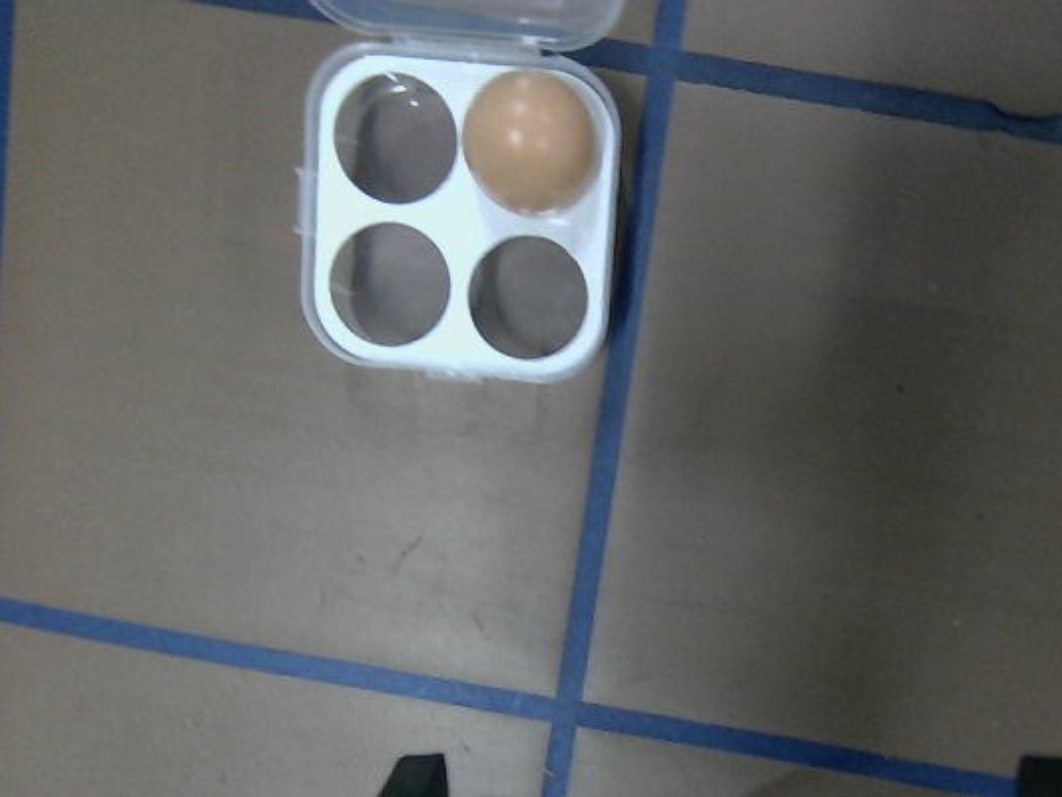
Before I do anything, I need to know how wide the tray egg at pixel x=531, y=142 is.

4.0 centimeters, roughly.

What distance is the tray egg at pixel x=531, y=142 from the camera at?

The tray egg at pixel x=531, y=142 sits about 27.4 centimeters away.

